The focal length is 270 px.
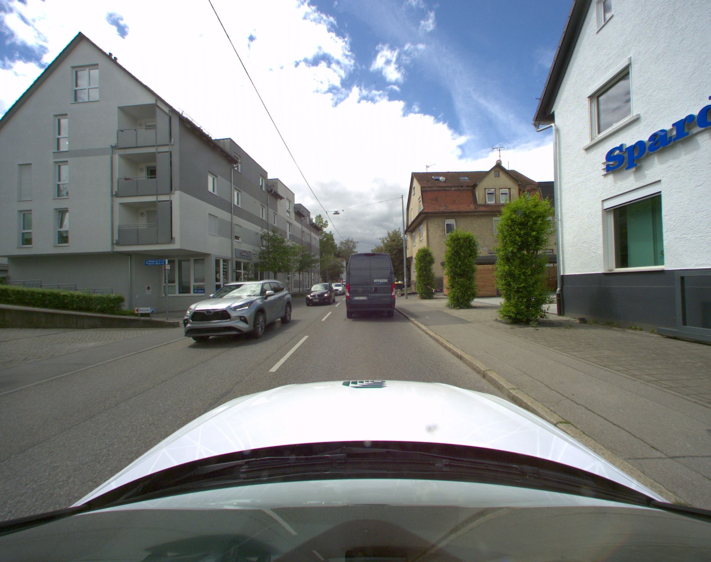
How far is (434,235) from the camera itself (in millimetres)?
26577

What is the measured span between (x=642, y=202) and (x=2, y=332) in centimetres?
2125

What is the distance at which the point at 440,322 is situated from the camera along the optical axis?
884 centimetres

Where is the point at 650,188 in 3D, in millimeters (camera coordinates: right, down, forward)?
(6687, -2062, 6141)

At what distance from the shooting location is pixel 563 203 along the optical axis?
342 inches

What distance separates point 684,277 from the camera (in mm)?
5458

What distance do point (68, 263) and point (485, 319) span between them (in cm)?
2466

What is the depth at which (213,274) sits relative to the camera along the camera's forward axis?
18.4 meters

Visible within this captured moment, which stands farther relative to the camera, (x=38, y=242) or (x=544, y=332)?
(x=38, y=242)

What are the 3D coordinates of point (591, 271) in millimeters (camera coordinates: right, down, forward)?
(6705, -227, 7734)

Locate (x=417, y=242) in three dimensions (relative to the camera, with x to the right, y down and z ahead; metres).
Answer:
(6.56, -4.17, 30.35)

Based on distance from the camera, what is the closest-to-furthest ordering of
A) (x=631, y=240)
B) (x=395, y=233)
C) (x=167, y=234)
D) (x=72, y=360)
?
(x=72, y=360) → (x=631, y=240) → (x=167, y=234) → (x=395, y=233)

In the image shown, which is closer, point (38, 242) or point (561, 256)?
point (561, 256)

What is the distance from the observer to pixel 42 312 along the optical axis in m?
10.8

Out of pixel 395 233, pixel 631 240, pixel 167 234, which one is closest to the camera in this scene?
pixel 631 240

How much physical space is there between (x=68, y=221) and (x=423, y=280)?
75.0 feet

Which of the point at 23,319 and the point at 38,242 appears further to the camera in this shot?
the point at 38,242

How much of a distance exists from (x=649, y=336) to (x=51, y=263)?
94.7 feet

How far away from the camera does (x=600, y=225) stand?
24.3ft

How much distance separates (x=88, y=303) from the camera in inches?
512

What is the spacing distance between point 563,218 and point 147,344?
13276 millimetres

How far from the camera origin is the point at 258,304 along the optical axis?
7.84 meters

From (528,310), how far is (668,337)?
2689 mm
